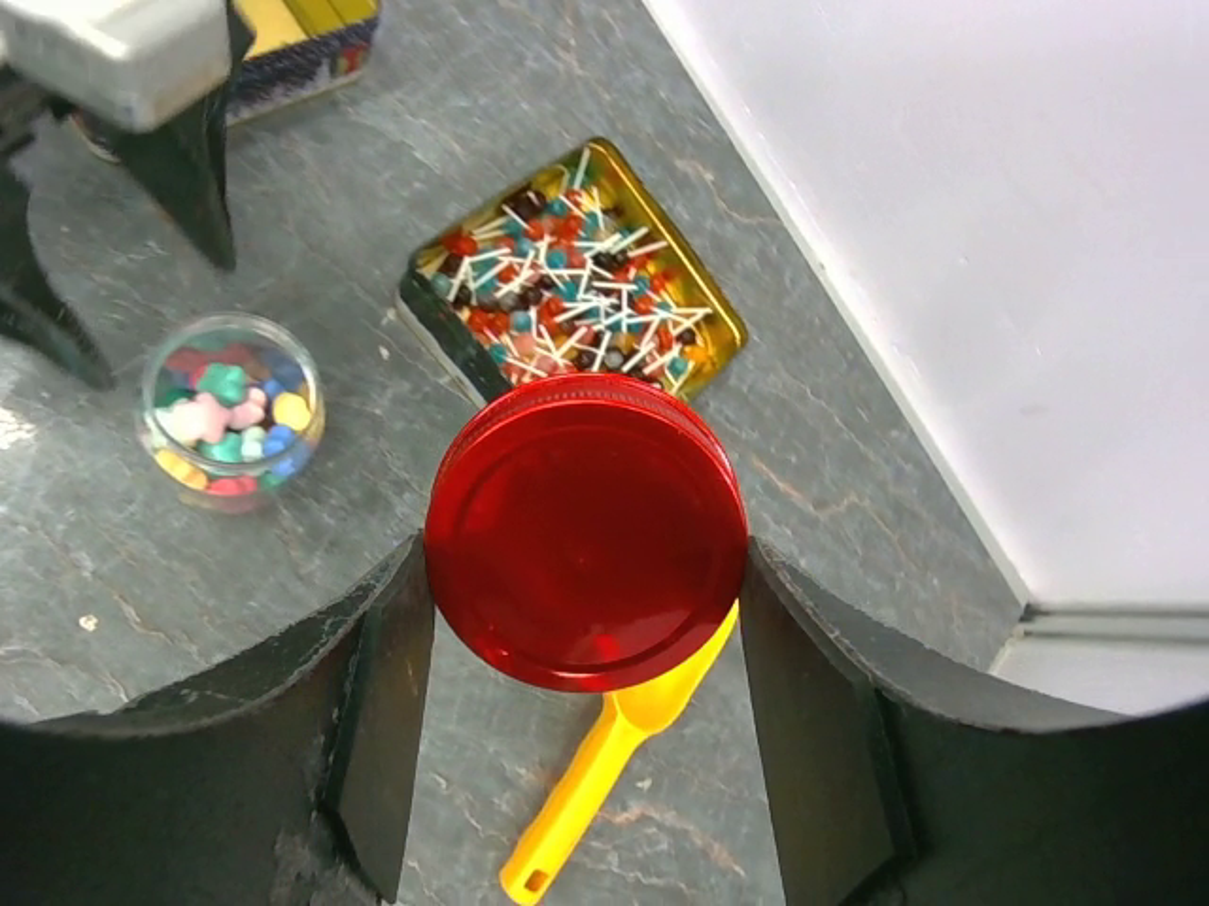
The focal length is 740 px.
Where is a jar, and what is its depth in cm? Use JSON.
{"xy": [231, 412], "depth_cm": 34.8}
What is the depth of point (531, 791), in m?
0.43
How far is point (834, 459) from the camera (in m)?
0.60
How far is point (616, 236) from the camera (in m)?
0.51
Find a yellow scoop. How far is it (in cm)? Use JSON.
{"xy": [605, 754], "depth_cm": 41.8}
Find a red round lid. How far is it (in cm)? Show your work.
Pixel: (588, 529)
Edge pixels: (425, 533), (747, 533)
Size in pixels = 747 - 425 = 322 px
True size ≈ 6.2 cm
Depth = focal length * true size / size in pixels = 740 * 6.2 / 322 = 14.2 cm
